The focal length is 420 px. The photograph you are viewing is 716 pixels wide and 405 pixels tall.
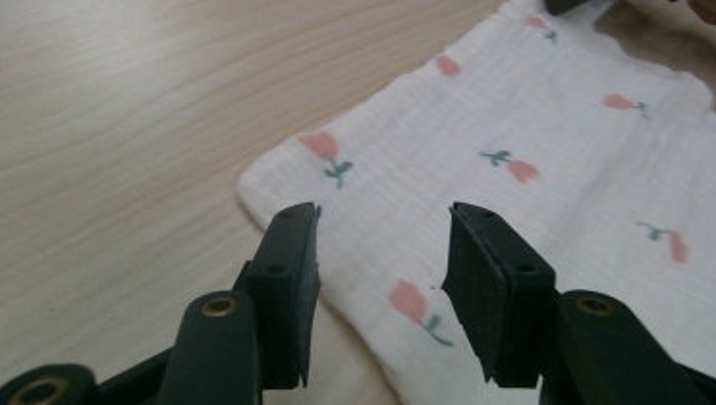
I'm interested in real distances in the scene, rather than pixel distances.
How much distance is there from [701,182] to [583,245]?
0.104 meters

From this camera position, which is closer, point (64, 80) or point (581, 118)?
point (64, 80)

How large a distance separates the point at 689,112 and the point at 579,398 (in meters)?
0.286

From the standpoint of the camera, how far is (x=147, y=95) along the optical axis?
0.176m

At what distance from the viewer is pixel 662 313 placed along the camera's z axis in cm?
17.9

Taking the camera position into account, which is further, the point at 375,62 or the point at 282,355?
the point at 375,62

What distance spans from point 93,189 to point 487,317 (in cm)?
14.0

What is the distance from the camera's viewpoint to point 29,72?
0.551ft

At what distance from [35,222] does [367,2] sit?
0.207 m

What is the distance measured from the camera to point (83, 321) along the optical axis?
0.405 feet

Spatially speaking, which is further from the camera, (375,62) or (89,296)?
(375,62)

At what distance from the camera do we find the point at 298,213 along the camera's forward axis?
100 mm

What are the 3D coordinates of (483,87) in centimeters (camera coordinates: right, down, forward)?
(6.9, -6.3, 23.4)

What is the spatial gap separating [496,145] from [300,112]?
98mm

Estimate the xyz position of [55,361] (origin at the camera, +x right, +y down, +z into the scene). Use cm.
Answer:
(-8.8, 4.6, 11.6)

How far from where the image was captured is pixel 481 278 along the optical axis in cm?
8.3

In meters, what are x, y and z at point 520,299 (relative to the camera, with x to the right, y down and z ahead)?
(0.027, 0.017, 0.072)

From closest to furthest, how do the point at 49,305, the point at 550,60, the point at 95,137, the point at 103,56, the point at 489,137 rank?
the point at 49,305, the point at 95,137, the point at 103,56, the point at 489,137, the point at 550,60

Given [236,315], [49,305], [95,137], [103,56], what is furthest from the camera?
[103,56]

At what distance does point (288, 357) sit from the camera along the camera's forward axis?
0.244 feet

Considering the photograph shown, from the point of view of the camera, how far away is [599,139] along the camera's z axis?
234 millimetres

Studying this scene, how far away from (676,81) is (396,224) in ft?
0.814

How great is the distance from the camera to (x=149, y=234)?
0.143 m
